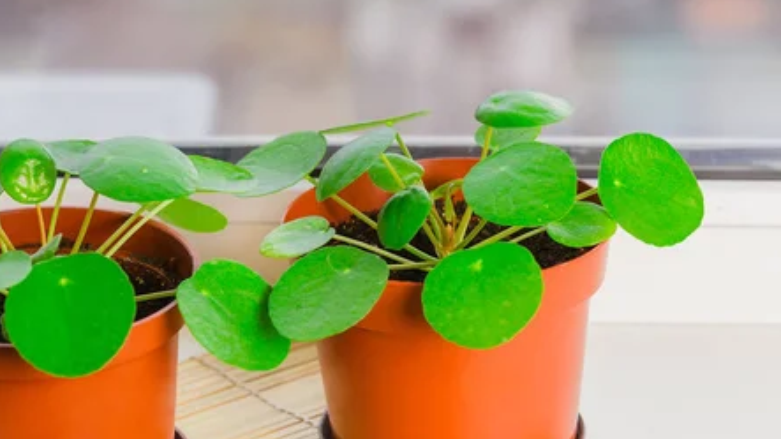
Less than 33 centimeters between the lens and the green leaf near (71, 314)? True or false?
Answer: False.
